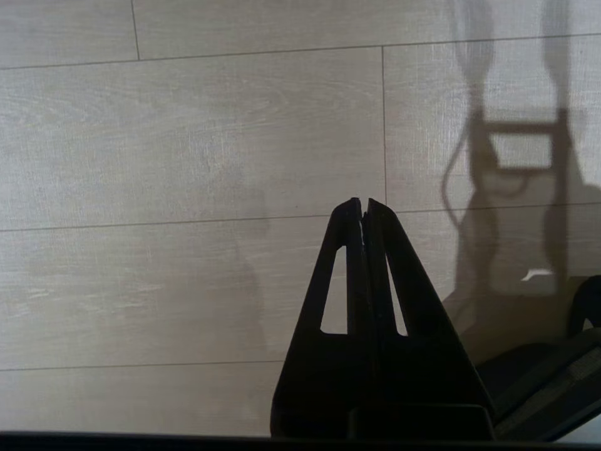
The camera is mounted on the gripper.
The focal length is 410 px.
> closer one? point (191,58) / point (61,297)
Comparing point (191,58) and point (61,297), the smaller distance from the camera belongs to point (191,58).
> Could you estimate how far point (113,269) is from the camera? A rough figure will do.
Point (113,269) is at a depth of 55 centimetres.
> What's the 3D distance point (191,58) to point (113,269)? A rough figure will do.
Between point (191,58) and point (113,269), the distance is 29 centimetres.
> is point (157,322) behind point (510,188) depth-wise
Yes
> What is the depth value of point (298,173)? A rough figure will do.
From where the picture was taken, point (298,173) is about 51 centimetres away.
